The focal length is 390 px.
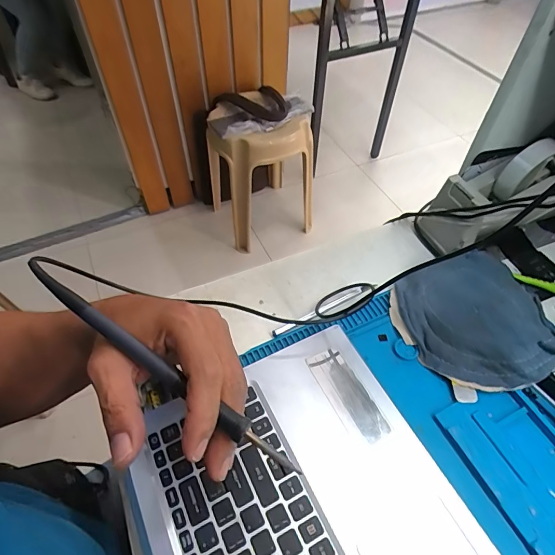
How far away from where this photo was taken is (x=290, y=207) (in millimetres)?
1577

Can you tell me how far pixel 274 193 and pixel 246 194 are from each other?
0.316 metres

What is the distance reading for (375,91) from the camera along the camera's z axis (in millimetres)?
1521

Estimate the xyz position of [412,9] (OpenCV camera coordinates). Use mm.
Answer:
(458, -909, 1317)

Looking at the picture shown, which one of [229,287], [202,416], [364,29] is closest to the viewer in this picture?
[202,416]

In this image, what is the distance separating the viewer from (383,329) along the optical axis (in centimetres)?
41.4

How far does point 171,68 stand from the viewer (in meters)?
0.925

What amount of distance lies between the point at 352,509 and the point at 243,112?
114.0cm

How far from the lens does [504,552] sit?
0.983 ft

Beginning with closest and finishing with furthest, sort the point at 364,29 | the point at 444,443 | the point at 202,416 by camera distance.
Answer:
the point at 202,416
the point at 444,443
the point at 364,29

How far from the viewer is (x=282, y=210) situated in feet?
5.250

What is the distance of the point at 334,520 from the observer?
11.85 inches

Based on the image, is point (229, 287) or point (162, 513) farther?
point (229, 287)

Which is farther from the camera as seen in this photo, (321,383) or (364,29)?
(364,29)

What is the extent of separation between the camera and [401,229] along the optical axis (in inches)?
19.77

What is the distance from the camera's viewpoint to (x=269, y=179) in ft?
5.103

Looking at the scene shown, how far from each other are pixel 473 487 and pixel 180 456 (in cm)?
24.6

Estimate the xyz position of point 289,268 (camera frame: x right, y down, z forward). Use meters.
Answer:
(0.014, -0.011, 0.468)

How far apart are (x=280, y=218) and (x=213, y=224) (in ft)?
0.949

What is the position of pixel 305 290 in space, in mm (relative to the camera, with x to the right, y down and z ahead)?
(33, 15, 447)

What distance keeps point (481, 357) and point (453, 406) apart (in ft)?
0.198

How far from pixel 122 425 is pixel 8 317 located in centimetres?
21.1
